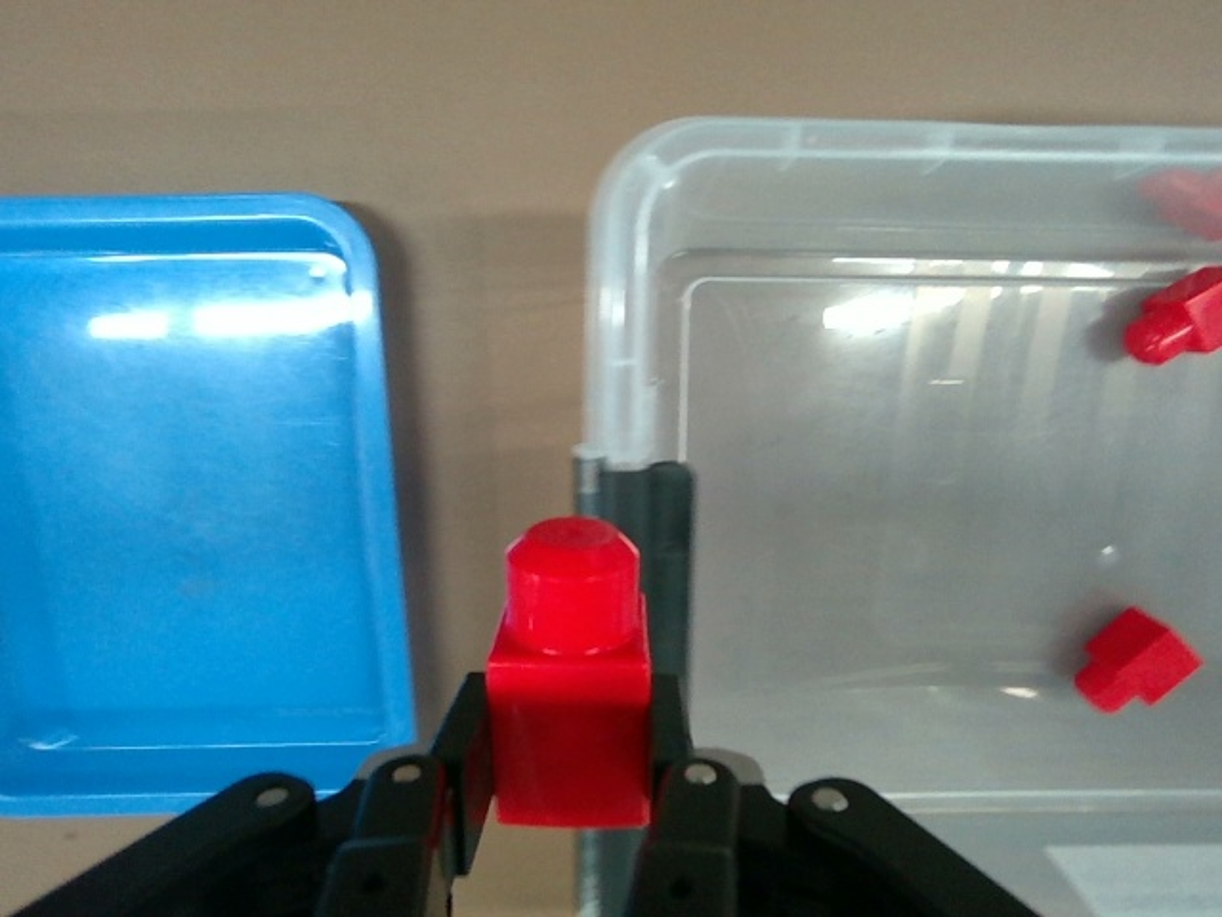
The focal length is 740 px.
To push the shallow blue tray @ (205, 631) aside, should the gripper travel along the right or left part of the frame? left
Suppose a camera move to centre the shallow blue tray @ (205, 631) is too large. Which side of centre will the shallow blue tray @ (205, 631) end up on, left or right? right
